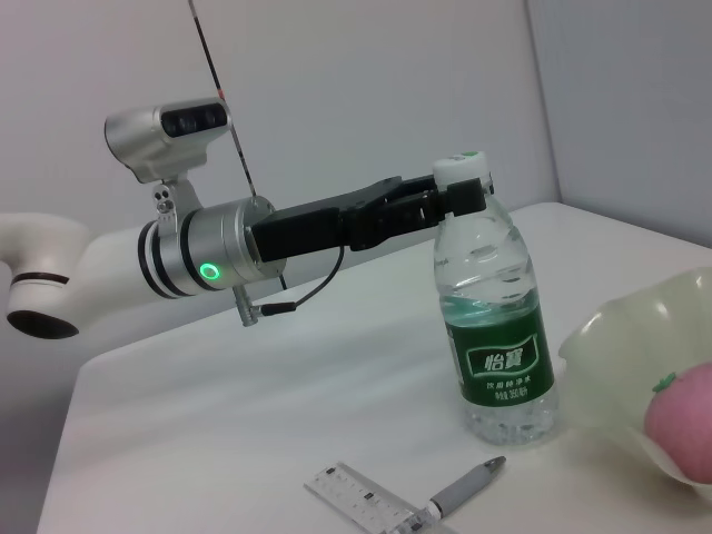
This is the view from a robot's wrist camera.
depth reading for the surface at (441,58) (inches) = 31
the surface at (417,327) depth beyond the surface at (131,463) (inches) = 4
lens-to-surface at (439,102) distance (inches) = 32
farther from camera (the surface at (233,413) vs the surface at (31,201)) = surface at (31,201)
